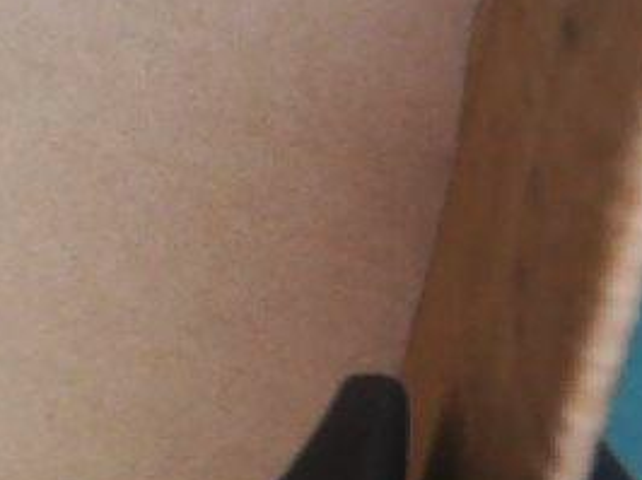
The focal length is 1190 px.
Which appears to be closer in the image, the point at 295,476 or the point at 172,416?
the point at 295,476

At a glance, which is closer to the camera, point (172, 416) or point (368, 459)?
point (368, 459)

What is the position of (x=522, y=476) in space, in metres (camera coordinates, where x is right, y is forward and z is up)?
(0.014, 0.083, -0.016)

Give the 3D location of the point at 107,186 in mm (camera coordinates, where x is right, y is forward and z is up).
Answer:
(-32, 186, 8)

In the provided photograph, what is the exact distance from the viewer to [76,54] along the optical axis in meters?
0.18

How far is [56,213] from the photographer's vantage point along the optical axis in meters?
0.19

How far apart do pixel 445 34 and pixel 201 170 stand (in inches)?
1.67

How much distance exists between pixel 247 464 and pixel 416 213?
0.05m

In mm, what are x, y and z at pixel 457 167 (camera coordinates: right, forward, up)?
(19, 166, 10)

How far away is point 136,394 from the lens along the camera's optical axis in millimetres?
193

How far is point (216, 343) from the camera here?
0.619 ft

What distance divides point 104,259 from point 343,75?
47 millimetres

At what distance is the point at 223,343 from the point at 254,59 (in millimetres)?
44

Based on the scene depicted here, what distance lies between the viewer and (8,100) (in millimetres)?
186

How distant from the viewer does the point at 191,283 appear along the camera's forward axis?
187mm

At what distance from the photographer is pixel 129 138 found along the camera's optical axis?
184 millimetres

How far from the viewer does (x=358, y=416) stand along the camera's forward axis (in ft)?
0.35

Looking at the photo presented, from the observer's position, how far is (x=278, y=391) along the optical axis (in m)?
0.19

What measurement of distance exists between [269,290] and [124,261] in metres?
0.02
